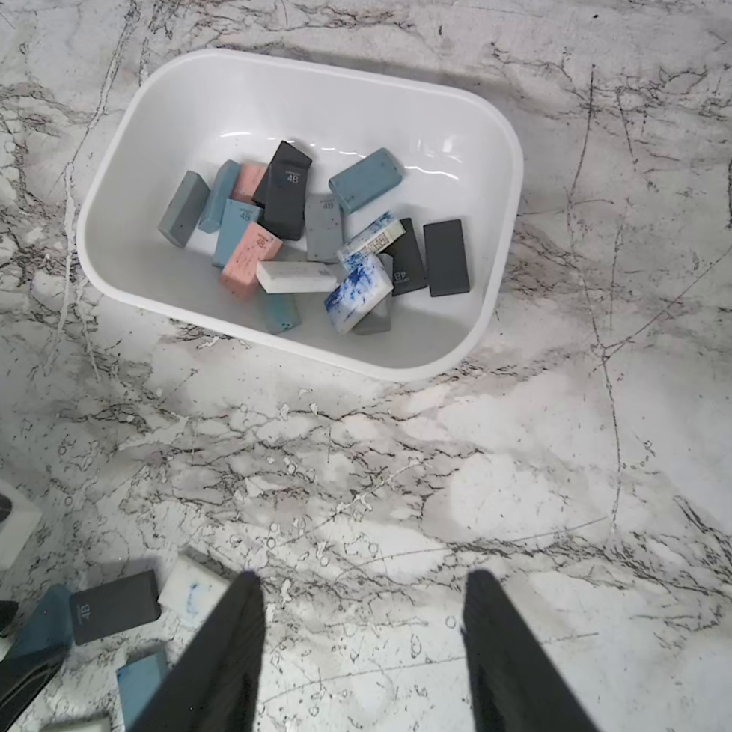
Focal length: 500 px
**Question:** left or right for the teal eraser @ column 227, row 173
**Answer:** Confirmed: left.

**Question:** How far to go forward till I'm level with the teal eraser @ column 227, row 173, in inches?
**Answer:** Something like 11.4 in.

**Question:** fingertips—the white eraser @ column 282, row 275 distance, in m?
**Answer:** 0.232 m in a straight line.

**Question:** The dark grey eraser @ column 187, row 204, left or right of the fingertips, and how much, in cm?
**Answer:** 12.6 cm left or so.

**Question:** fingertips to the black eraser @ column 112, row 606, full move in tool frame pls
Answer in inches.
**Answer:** Shift 5.9 in left, 7.2 in down and 5.1 in forward.

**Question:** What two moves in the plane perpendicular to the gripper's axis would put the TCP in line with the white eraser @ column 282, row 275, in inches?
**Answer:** The alignment correction needed for the white eraser @ column 282, row 275 in the gripper frame is 2.1 in left and 1.1 in down.

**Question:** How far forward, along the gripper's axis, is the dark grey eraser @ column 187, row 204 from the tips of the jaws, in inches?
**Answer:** 11.0 in from the fingertips.

